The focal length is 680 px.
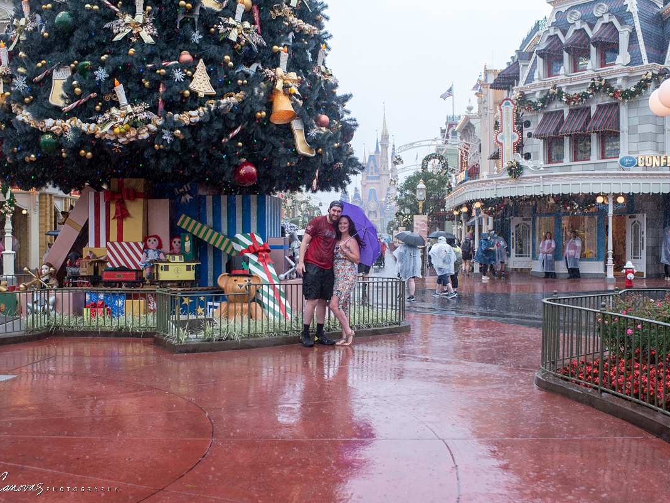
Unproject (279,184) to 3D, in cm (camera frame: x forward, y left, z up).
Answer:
(1246, 102, 124)

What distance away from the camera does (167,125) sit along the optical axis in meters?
9.86

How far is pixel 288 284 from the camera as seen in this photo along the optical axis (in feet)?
31.3

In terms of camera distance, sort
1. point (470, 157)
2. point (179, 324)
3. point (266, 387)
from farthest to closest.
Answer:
point (470, 157), point (179, 324), point (266, 387)

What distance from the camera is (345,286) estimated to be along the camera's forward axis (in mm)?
8938

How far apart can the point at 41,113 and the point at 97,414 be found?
6376 millimetres

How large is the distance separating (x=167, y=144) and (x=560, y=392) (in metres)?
6.52

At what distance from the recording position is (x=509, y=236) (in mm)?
31350

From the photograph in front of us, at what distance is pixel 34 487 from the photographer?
3822mm

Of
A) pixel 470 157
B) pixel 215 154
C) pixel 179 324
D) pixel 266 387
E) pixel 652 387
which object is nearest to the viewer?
pixel 652 387

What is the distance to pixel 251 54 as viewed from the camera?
35.5 feet

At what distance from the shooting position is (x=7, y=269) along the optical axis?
975 inches

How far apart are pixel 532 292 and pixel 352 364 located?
42.6ft

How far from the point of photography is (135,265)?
11586mm

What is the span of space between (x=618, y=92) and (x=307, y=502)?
2676 centimetres

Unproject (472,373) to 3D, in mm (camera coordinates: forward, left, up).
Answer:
(7339, -1488, -1328)

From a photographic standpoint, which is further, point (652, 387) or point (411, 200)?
point (411, 200)

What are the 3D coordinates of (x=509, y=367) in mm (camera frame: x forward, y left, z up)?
(7740, -1999, -1328)

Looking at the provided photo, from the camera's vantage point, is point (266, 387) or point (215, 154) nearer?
point (266, 387)

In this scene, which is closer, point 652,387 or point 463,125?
point 652,387

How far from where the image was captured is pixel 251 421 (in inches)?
208

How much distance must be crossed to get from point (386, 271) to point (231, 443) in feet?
91.5

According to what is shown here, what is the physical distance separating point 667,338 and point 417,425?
220 cm
